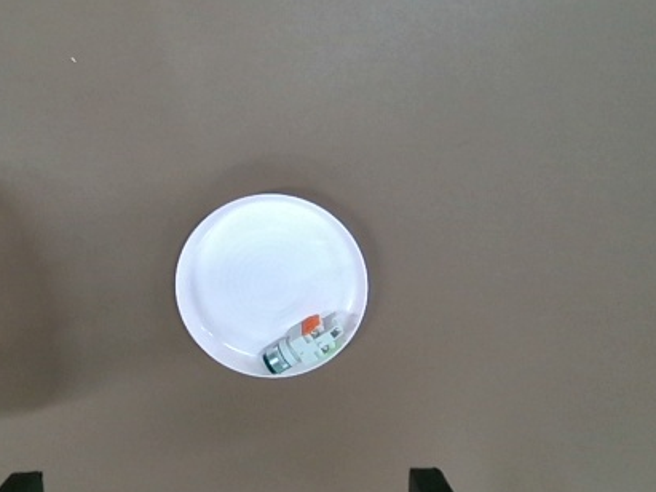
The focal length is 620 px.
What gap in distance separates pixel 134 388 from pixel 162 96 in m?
0.301

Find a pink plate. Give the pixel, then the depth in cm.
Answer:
(251, 269), 59.8 cm

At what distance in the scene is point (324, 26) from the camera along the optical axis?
0.552 m

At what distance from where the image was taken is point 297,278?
23.68 inches

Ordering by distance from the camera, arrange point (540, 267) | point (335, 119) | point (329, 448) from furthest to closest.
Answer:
point (329, 448) > point (540, 267) > point (335, 119)

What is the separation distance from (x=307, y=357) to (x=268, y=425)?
10.7 centimetres

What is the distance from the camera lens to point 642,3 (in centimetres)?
55.8

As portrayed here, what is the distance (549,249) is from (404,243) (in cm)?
13.8

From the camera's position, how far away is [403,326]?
24.53 inches

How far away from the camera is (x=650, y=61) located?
57.0cm

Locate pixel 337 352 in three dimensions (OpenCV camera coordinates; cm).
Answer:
(0.8, 10.3, 60.0)

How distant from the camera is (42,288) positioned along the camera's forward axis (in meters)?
0.602

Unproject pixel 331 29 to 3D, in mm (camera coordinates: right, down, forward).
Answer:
(2, -192, 553)

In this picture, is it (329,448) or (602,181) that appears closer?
(602,181)

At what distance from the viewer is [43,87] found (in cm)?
55.4

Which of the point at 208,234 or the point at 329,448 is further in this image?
the point at 329,448

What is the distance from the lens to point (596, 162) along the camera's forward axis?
1.935 feet

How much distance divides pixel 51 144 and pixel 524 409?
0.539 metres
